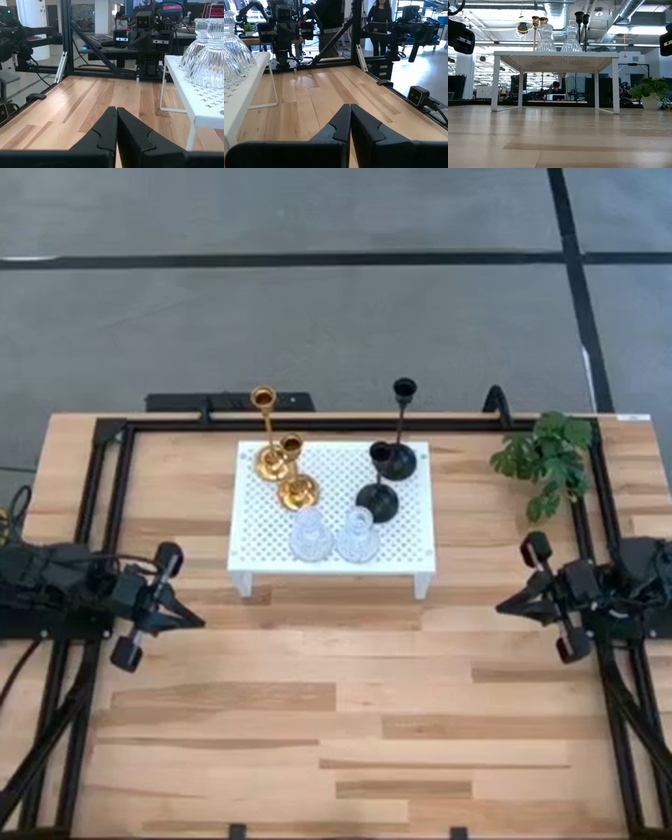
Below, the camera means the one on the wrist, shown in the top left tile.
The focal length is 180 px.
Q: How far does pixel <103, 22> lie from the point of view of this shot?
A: approx. 393.4 centimetres
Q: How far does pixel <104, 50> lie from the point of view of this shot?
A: approx. 105.0 centimetres
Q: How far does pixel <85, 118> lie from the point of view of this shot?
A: approx. 46.1 centimetres
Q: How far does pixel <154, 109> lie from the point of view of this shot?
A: approx. 52.5 centimetres
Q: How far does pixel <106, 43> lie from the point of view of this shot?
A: approx. 115.8 centimetres
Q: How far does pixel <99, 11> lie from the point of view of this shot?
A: approx. 388.2 centimetres
